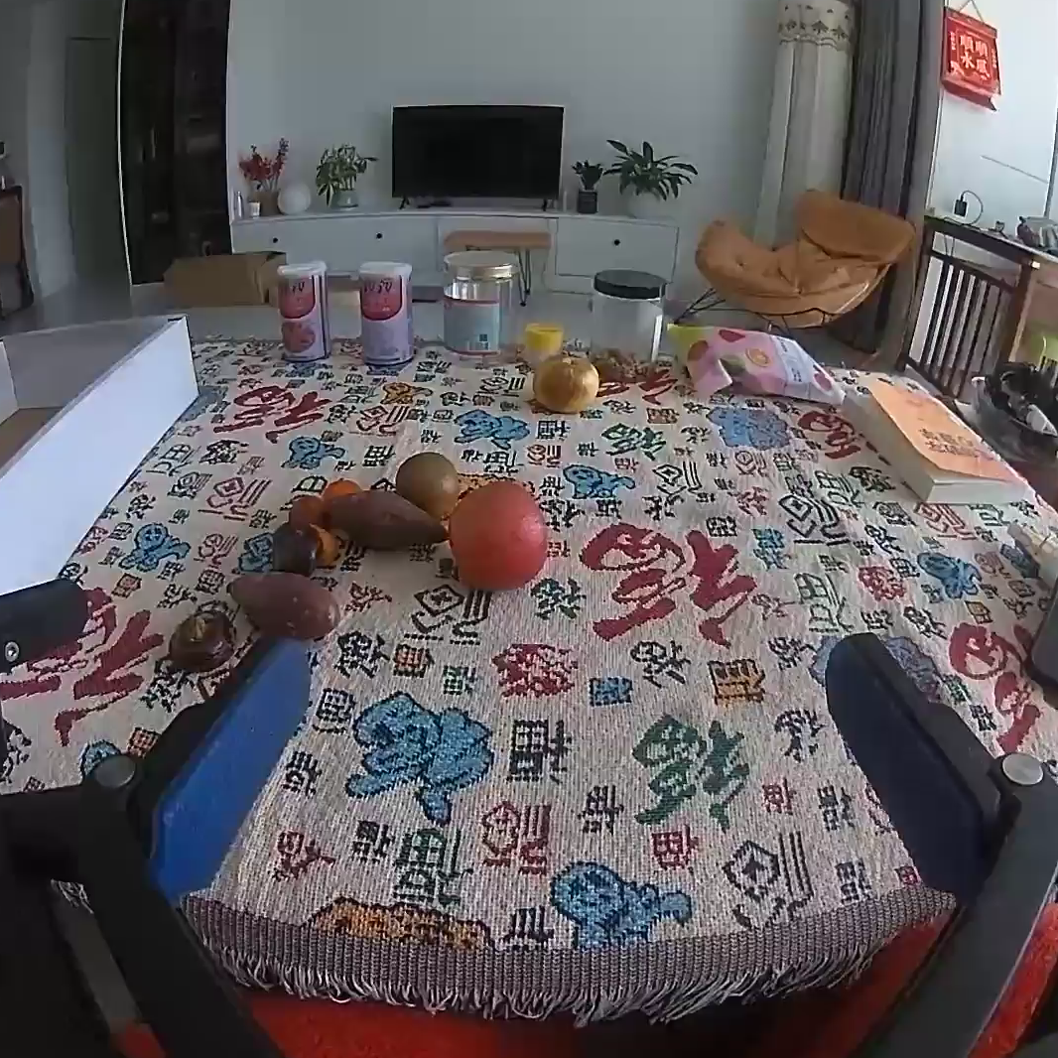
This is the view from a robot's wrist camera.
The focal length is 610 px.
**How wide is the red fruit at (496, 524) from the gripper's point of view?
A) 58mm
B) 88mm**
A

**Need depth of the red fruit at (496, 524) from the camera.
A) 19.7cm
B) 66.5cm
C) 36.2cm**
C

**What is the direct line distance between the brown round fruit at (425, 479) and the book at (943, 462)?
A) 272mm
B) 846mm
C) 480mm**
C

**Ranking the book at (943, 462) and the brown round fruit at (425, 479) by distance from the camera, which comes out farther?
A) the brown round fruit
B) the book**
B

